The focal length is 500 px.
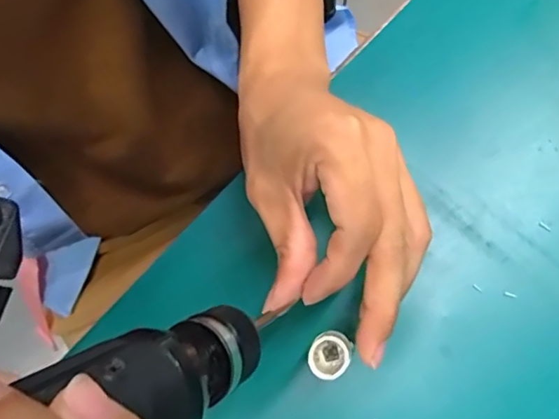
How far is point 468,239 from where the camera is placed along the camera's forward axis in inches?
11.00

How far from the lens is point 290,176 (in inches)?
8.56

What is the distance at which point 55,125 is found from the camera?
317 mm

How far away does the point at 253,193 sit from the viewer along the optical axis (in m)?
0.232

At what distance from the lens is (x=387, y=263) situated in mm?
206

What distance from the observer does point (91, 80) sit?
11.82 inches

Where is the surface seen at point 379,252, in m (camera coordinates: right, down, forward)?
(0.042, 0.017, 0.208)

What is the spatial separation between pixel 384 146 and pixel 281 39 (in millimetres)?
91

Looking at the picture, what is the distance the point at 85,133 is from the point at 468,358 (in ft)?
0.864

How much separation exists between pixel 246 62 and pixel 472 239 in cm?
15.9

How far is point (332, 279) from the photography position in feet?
0.689

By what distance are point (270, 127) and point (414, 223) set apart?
0.076 metres

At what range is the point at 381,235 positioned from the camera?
0.207 meters

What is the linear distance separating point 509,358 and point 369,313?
0.368 feet

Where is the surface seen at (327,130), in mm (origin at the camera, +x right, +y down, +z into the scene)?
(20, -33, 202)

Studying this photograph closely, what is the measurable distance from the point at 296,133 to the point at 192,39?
6.18 inches

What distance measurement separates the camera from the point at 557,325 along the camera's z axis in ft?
0.860

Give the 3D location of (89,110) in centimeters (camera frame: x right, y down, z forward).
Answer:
(-10.9, -6.1, 31.8)
